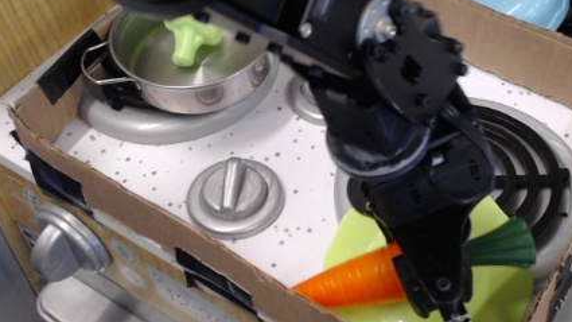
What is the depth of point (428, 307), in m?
0.361
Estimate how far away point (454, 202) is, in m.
0.322
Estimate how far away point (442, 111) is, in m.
0.287
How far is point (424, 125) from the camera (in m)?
0.279
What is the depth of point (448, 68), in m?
0.281
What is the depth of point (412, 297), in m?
0.331
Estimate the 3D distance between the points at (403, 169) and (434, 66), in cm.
4.0
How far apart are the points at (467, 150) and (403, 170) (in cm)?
2.8
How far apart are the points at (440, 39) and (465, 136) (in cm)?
3.7
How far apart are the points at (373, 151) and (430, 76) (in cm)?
3.6
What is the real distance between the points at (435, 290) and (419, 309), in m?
0.040
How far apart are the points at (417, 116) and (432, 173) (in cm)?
3.9
